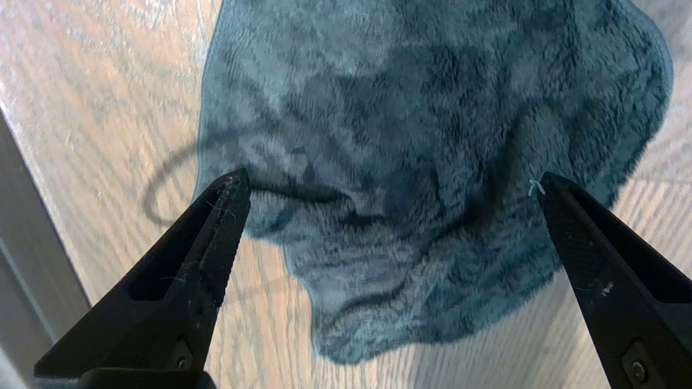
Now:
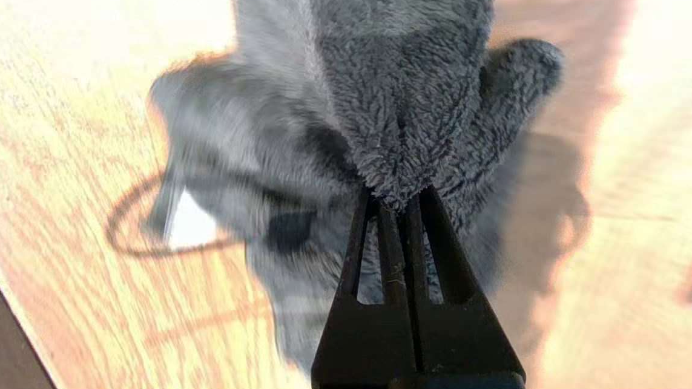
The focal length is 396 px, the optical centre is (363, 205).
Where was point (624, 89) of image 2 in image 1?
out of view
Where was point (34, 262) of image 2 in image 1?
[90, 206]
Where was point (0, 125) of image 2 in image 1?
[67, 64]
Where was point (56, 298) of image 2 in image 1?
[108, 242]
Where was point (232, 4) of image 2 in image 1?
out of view
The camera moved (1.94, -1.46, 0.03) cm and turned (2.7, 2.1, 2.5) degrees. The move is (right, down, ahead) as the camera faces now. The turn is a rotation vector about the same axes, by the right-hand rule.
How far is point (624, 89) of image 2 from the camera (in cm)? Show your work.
In image 1: out of view, so can't triangulate
Estimated depth ~ 16.1 cm
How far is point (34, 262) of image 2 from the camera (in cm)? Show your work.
In image 1: (90, 206)
Lens distortion: small
With the camera's turn undone = (90, 206) rotated by (-2.7, -2.1, -2.5) degrees = (68, 238)
Parallax in x = 68 - 34 = 34 px
Pixels from centre = 68 - 363 = -295 px
Depth = (focal length * move right - pixels from centre * move ahead) / parallax = (396 * 1.94 - (-295) * 0.03) / 34 = (768.24 - (-8.85)) / 34 = 777.09 / 34 = 22.9 cm
